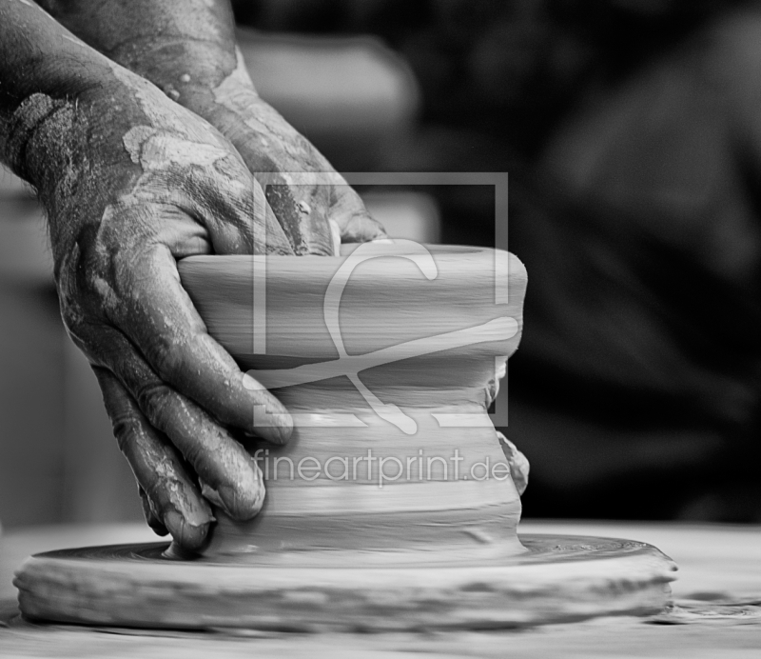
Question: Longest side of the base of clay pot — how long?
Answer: roughly 10.6in

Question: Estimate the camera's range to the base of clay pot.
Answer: roughly 26.5in

